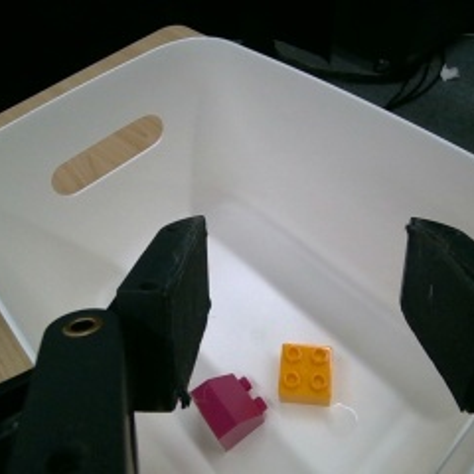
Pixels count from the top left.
Question: open gripper how much for the yellow brick at 305,374 (inches)?
Answer: approximately 1.2 inches

Question: Depth reading at the yellow brick at 305,374 (inches)?
Answer: approximately 10.2 inches

